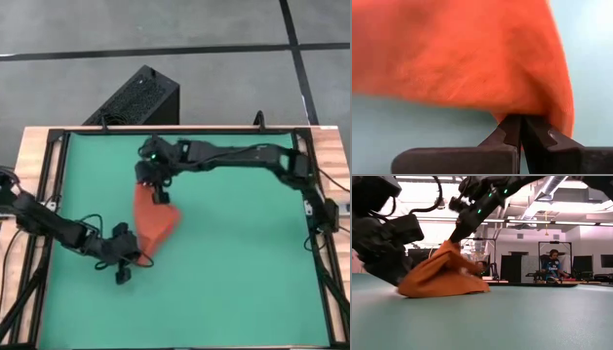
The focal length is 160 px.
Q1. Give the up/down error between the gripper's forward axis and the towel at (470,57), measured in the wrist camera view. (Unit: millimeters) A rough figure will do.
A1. Up 38 mm.

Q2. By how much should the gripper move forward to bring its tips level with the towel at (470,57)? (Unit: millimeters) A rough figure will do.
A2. 11 mm.

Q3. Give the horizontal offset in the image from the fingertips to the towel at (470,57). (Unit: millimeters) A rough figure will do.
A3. Left 34 mm.

